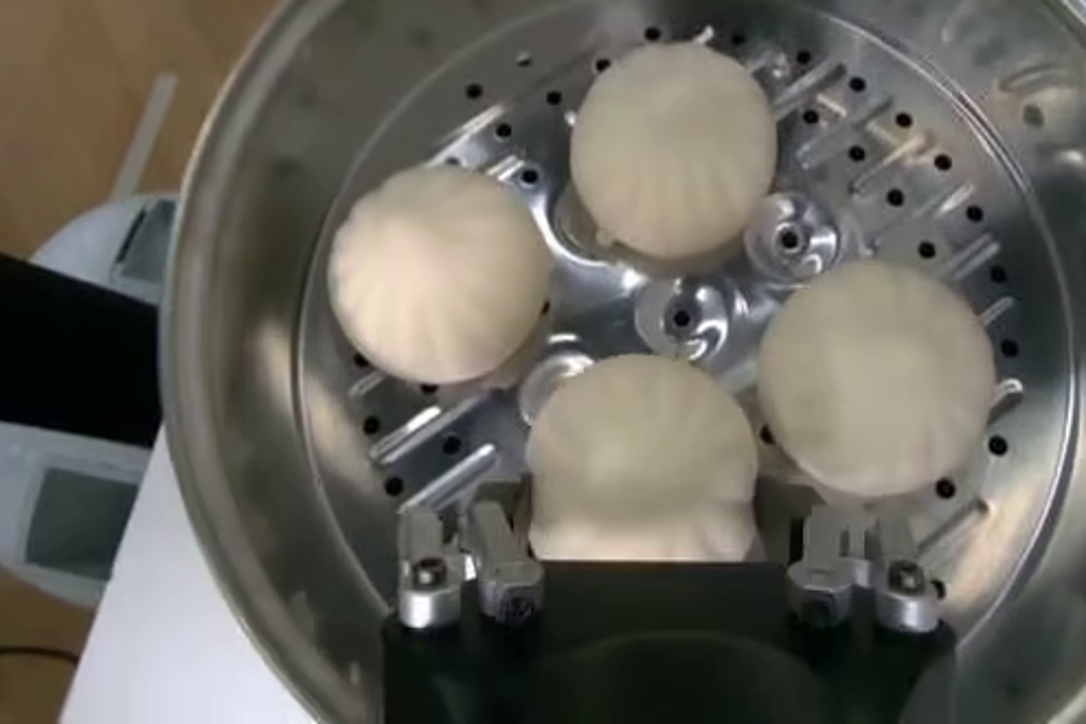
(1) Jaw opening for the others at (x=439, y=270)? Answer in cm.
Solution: My estimate is 7.3 cm.
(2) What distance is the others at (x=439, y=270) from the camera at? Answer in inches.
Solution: 9.1 in or so.
